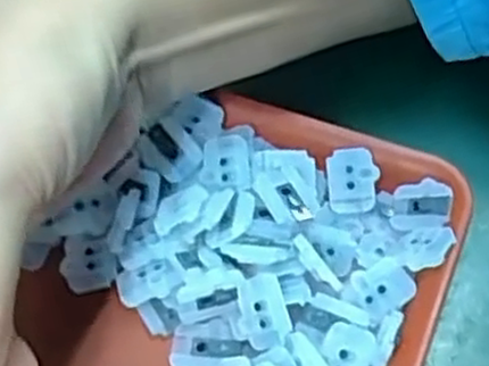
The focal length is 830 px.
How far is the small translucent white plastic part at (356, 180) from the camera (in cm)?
28.2
